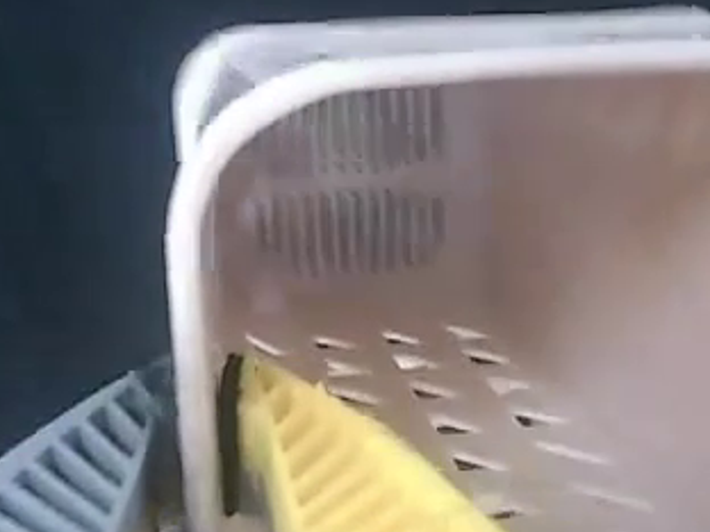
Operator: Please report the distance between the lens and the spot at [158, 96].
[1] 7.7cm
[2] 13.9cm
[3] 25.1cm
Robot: [3]
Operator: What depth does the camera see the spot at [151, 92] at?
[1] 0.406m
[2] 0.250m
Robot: [2]
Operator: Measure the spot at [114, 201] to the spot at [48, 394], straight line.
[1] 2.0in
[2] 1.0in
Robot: [1]
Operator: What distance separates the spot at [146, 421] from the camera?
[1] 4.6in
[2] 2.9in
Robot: [1]
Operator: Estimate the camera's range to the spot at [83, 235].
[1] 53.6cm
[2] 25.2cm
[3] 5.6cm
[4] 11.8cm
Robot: [2]
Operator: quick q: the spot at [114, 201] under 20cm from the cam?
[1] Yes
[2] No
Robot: [2]
